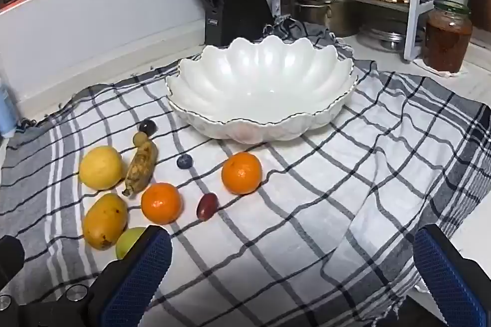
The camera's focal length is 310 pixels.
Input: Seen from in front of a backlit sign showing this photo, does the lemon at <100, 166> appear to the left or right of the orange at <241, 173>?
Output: Left
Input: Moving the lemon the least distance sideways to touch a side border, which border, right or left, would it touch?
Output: Left
